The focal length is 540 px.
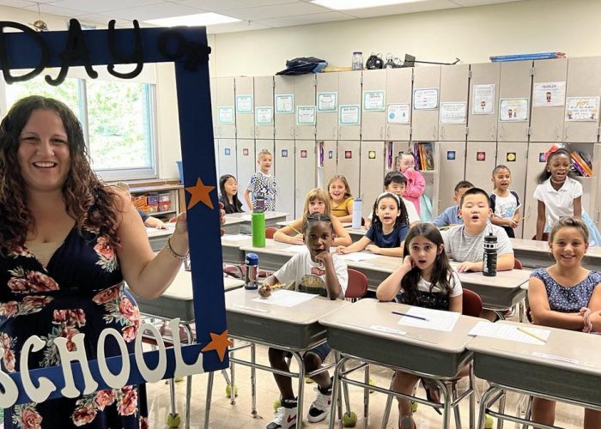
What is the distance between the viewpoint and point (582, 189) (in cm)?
541

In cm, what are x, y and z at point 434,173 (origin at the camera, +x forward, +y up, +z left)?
(618, 47, -154)

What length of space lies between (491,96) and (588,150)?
44.4 inches

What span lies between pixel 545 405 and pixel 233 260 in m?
2.29

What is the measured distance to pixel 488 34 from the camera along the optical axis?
617 centimetres

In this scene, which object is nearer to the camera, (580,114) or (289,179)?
(580,114)

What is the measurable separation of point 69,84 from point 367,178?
5.61 m

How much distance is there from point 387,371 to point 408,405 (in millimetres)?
992

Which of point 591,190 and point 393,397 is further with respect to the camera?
point 591,190

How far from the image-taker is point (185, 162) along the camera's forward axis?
107cm

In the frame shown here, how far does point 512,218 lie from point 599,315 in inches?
98.3

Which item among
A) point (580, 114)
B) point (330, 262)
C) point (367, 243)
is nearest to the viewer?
point (330, 262)

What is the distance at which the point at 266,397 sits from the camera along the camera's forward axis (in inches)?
124

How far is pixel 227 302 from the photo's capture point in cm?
252

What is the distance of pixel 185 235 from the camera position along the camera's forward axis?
45.6 inches

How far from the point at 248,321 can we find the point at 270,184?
4.07 meters

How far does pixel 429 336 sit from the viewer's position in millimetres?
2055

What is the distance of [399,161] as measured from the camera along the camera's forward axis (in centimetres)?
631

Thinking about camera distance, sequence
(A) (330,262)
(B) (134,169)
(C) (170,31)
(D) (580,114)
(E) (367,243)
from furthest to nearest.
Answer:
(B) (134,169) > (D) (580,114) > (E) (367,243) > (A) (330,262) > (C) (170,31)

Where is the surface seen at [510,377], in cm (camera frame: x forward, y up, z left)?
(188, -57, -73)

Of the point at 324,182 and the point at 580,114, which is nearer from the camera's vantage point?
the point at 580,114

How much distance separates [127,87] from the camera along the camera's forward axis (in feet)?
8.85

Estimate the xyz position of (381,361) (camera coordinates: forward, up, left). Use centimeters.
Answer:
(213, -58, -32)
